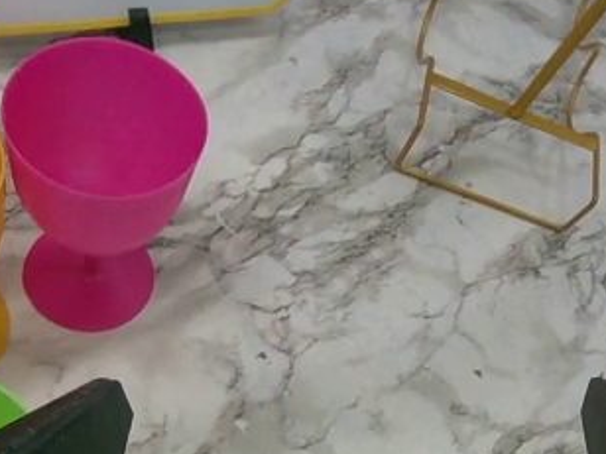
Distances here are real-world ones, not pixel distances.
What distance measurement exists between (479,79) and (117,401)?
0.574 metres

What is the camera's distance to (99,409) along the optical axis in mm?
138

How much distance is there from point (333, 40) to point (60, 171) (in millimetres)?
304

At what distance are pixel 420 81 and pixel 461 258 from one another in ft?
0.533

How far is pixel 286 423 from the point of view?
0.472 metres

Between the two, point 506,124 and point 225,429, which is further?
point 506,124

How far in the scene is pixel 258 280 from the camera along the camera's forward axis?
516mm

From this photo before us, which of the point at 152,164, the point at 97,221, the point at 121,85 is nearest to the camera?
the point at 97,221

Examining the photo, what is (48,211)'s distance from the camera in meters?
0.346

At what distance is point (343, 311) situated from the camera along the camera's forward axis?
1.710ft

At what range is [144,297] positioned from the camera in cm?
48.7

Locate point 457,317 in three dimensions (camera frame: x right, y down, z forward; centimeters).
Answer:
(11.1, 6.5, 54.4)

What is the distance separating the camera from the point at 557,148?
2.145 feet

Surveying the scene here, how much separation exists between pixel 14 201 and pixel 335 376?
22.6 cm

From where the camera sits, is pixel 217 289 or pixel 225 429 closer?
pixel 225 429

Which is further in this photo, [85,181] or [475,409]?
[475,409]

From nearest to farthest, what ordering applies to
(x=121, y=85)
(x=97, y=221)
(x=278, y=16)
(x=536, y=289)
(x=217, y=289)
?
(x=97, y=221)
(x=121, y=85)
(x=217, y=289)
(x=536, y=289)
(x=278, y=16)

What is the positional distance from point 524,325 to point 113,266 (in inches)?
11.49

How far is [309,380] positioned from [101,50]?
0.236m

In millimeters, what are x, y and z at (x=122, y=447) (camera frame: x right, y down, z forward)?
(-35, 43, 151)

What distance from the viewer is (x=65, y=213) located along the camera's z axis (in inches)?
13.45

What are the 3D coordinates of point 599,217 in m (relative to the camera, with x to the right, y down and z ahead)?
(0.249, -0.009, 0.630)

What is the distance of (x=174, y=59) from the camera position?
0.583 meters
